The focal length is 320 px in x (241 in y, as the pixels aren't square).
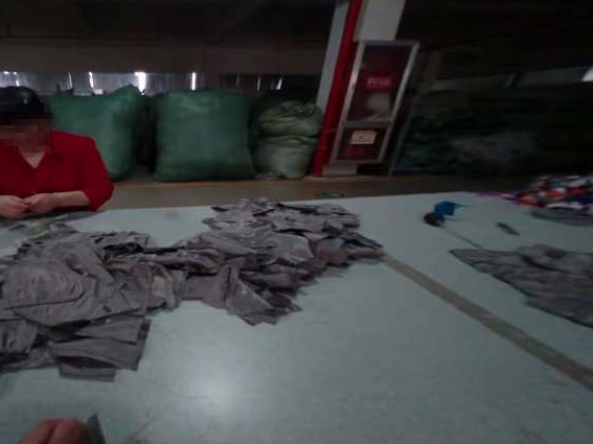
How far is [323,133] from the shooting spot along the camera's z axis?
5392mm

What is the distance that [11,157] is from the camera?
82.4 centimetres

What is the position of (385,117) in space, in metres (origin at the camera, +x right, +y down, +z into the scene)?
(1.310, -2.234, 5.929)

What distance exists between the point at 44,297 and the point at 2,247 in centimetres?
39.6

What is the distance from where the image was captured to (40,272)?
503 millimetres

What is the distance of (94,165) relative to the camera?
981mm

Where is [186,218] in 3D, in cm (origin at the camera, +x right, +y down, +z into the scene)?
(-36.1, -1.0, 106.3)

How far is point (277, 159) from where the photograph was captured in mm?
5240

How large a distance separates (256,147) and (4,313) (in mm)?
5246

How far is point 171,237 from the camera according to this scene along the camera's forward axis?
0.904m

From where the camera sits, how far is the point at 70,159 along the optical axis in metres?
0.890

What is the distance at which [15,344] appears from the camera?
1.237 ft

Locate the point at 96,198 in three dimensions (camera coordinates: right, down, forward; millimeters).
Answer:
(-677, -105, 978)

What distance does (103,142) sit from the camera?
12.495 ft
